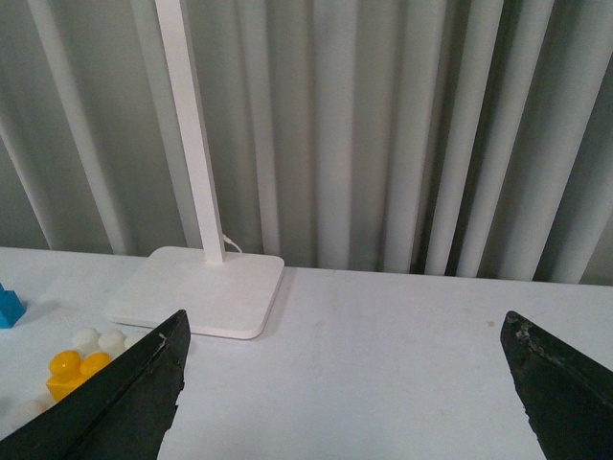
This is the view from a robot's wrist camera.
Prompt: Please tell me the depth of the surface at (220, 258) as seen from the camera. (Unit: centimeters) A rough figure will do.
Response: 58 cm

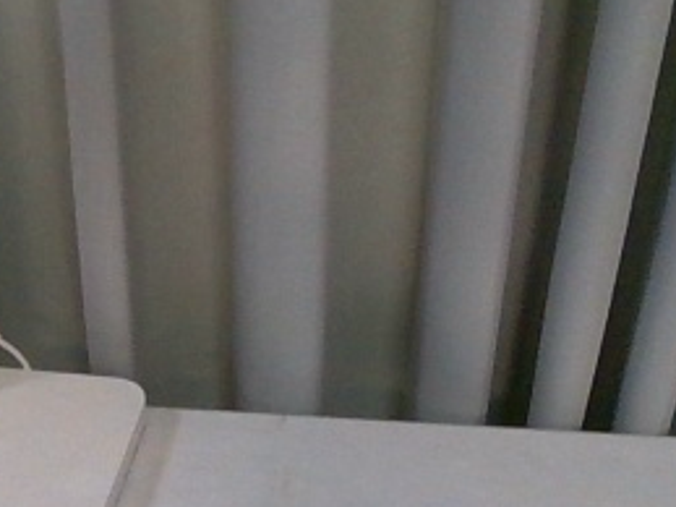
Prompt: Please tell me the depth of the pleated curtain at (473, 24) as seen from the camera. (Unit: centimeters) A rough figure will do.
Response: 53 cm

